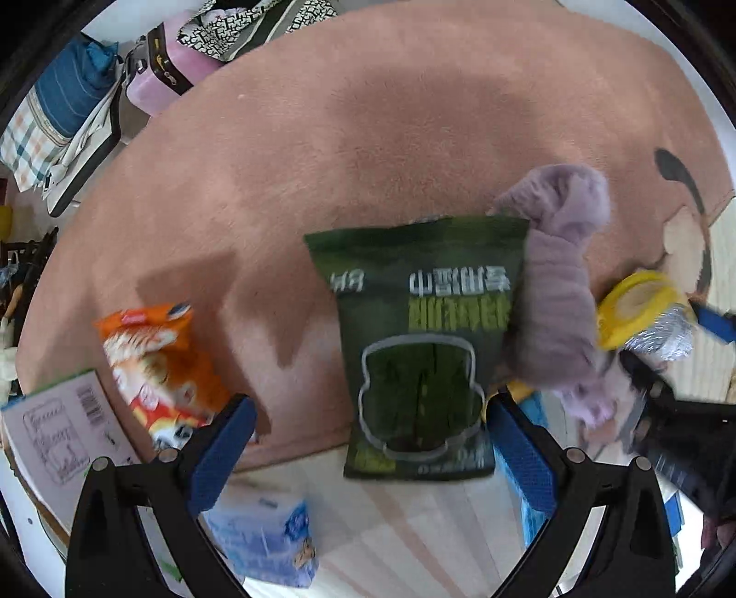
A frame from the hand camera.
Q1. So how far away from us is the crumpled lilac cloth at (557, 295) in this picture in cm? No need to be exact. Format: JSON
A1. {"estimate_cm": 9}

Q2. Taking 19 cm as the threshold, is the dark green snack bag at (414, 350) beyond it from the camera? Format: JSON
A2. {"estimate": false}

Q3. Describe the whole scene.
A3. A black gripper with blue pads reaches in from the bottom of a wide-angle view, with a dark green packet between its fingers. An orange snack packet, a blue and white packet, a crumpled lilac cloth and a yellow item with something silvery are nearby. A pinkish-brown mat fills much of the view, with a pink case and some fabrics beyond it at the top left.

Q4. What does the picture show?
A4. A two-fingered gripper with blue pads is over a dark green snack bag, with an orange packet, a lilac cloth and other items around it.

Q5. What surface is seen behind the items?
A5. A pinkish-brown mat and a pale, striped surface

